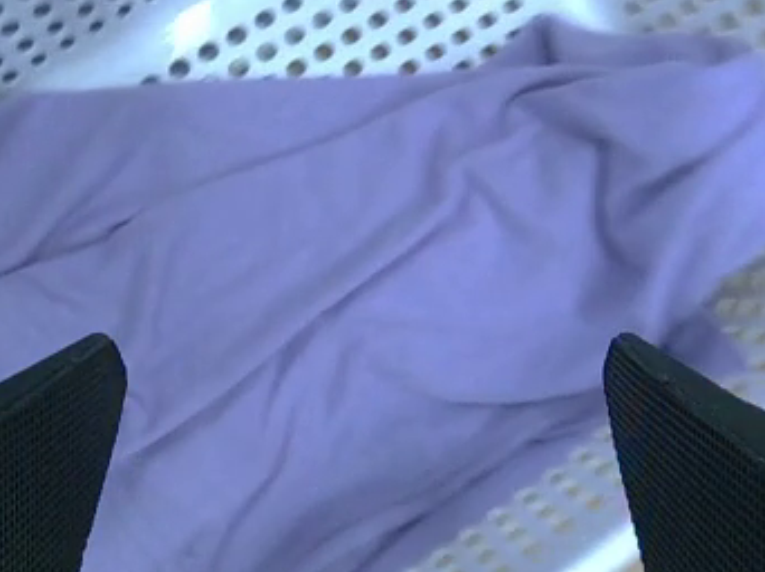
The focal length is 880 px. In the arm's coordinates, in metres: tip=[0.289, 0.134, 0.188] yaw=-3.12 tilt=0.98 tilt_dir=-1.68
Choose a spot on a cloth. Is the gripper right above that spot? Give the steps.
Cloth: pixel (361, 287)
Where the gripper would land: (296, 344)
Gap right in the image ≈ 0.022 m
Gap up in the image ≈ 0.020 m
Image right, in the arm's axes = (cos(yaw), sin(yaw)) = (cos(-3.12), sin(-3.12)) = (-1.000, -0.022)
Image up, in the arm's axes = (-sin(yaw), cos(yaw)) = (0.022, -1.000)
Move = gap right × image right + gap up × image up = 0.022 × (-1.000, -0.022) + 0.020 × (0.022, -1.000) = (-0.022, -0.020) m
New position = tip + move = (0.289, 0.134) + (-0.022, -0.020) = (0.267, 0.114) m
Length of the move = √((-0.022)² + (-0.020)²) = 0.030 m
Lined up (within 0.02 m)? 0.030 ≥ 0.02, so no
